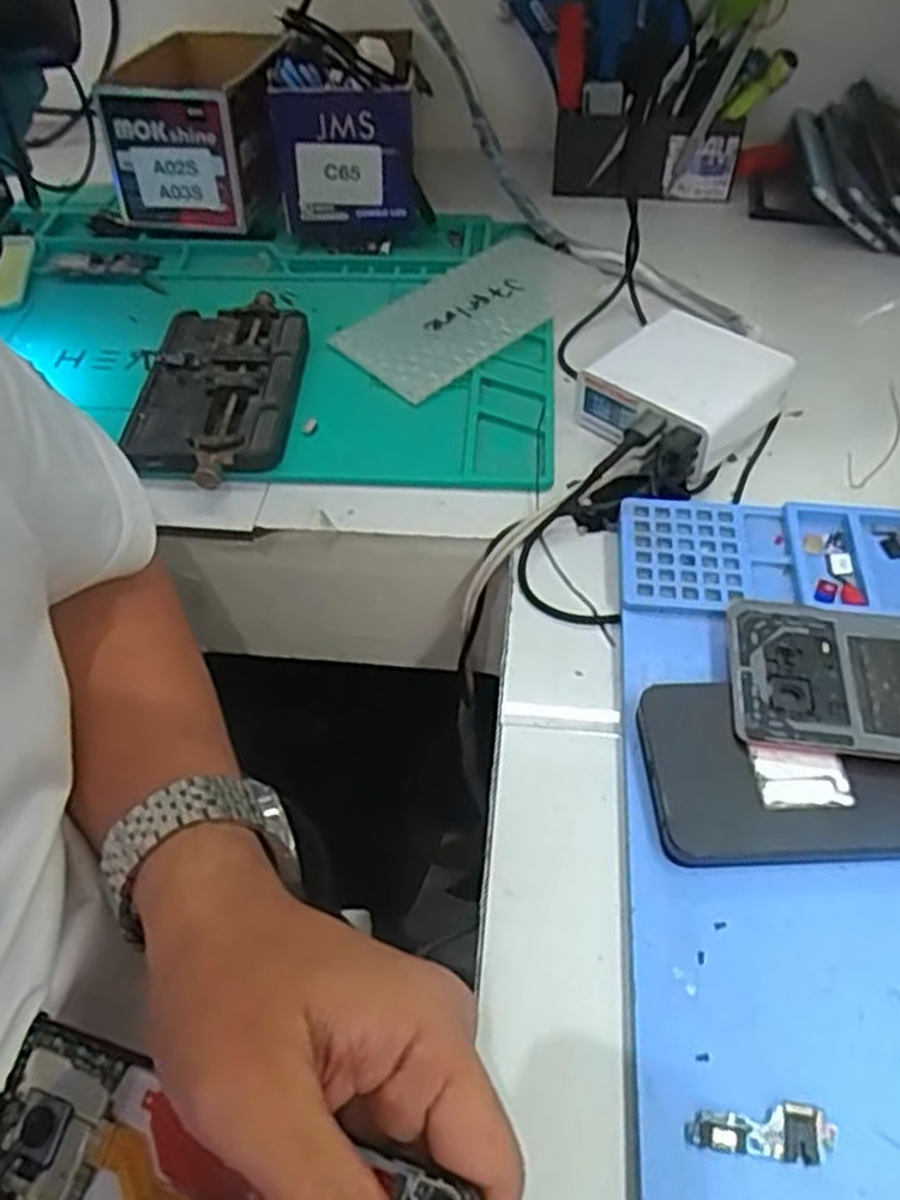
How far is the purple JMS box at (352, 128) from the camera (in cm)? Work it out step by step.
Edge pixels: (302, 37), (302, 244)
Actual size ≈ 15.3 cm
Size in pixels = 244 - 37 = 207 px
Focal length ≈ 880 px
Distance = focal length * actual size / size in pixels = 880 * 15.3 / 207 = 65.0 cm
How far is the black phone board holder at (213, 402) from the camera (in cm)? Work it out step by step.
Edge pixels: (215, 314), (213, 487)
Actual size ≈ 10.4 cm
Size in pixels = sqrt((215 - 213)^2 + (487 - 314)^2) = 173 px
Distance = focal length * actual size / size in pixels = 880 * 10.4 / 173 = 52.9 cm
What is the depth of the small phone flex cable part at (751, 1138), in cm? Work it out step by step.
Edge pixels: (687, 1122), (834, 1145)
Actual size ≈ 4.7 cm
Size in pixels = sqrt((834 - 687)^2 + (1145 - 1122)^2) = 149 px
Distance = focal length * actual size / size in pixels = 880 * 4.7 / 149 = 27.8 cm
